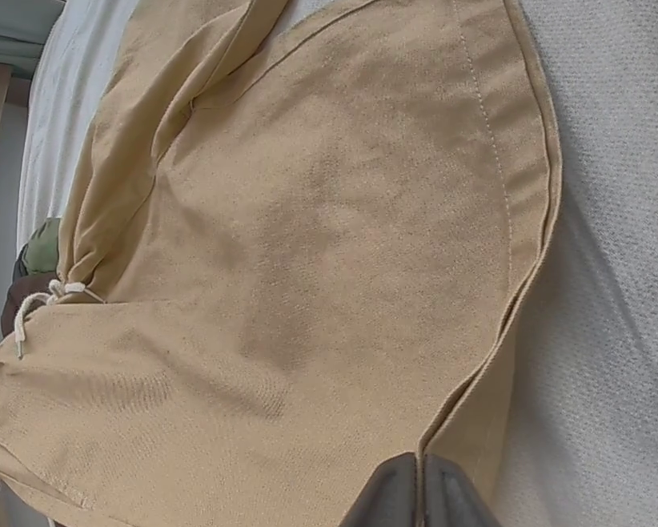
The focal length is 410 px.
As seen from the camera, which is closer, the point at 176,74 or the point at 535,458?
the point at 535,458

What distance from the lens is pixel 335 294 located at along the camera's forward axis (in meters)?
0.18

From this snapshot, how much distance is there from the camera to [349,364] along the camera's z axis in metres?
0.17

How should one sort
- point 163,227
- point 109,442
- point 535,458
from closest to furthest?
point 535,458, point 109,442, point 163,227

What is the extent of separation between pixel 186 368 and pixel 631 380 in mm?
221

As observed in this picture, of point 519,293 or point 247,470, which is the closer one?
point 519,293

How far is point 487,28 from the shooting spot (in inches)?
4.86

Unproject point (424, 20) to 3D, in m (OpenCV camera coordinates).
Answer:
(0.034, -0.095, 0.143)

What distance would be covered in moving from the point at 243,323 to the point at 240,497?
0.286 ft

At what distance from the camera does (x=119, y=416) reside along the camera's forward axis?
0.827 ft

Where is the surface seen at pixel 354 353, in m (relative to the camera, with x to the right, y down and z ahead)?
(0.010, 0.037, 0.172)

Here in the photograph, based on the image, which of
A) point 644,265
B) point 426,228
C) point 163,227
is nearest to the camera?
point 644,265

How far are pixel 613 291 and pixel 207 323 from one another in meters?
0.21

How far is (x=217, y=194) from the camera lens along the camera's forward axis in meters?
0.23

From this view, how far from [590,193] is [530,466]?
0.09 meters

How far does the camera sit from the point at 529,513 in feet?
0.38

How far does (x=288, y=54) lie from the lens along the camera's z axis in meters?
0.20

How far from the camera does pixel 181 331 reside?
0.25 meters

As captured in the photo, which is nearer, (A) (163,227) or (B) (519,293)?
(B) (519,293)

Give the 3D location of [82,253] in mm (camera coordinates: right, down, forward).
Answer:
(-211, -7, 337)

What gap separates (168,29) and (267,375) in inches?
10.94

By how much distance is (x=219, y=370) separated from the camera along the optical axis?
0.742 feet

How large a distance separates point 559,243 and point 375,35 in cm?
11.6
